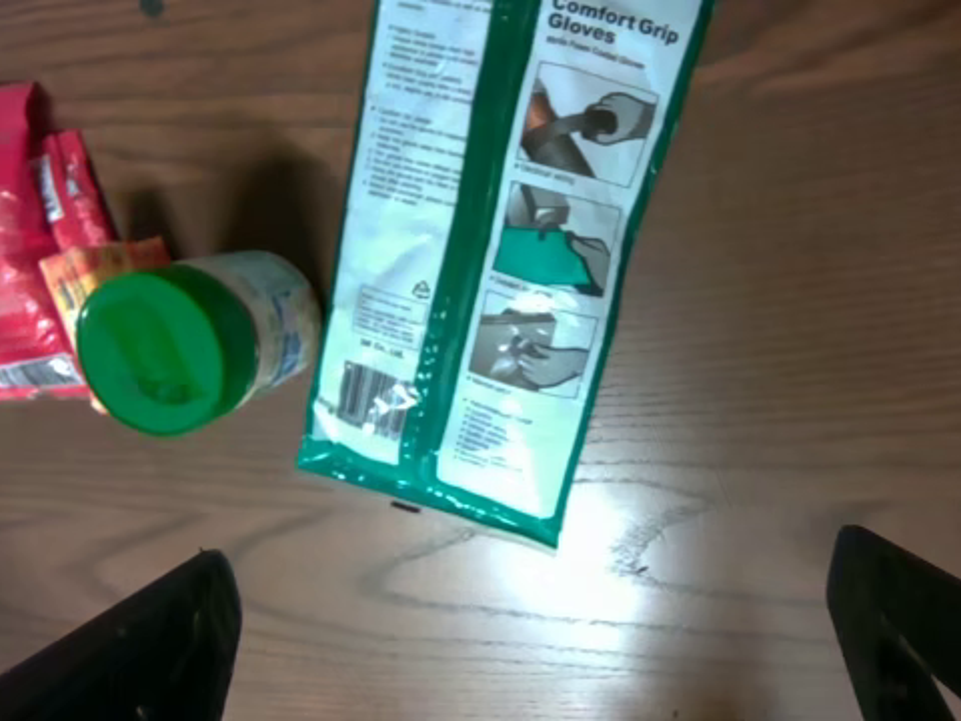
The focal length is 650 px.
> how far r the fingers from the green lid @ (165, 323)
[inches] Roughly is fine. Tell me briefly.
Around 8 inches to the green lid @ (165, 323).
